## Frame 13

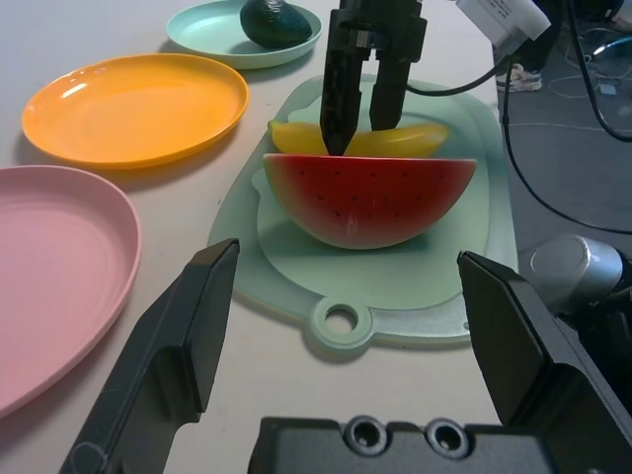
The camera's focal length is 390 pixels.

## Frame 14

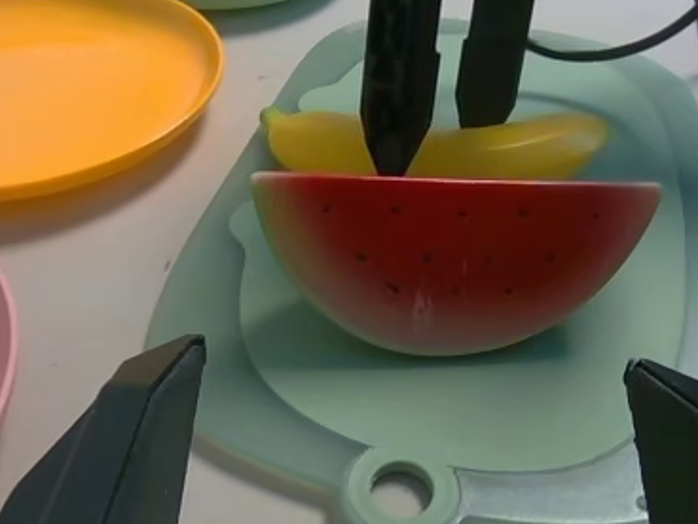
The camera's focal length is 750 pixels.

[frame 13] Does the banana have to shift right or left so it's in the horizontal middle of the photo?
left
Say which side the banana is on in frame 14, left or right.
right
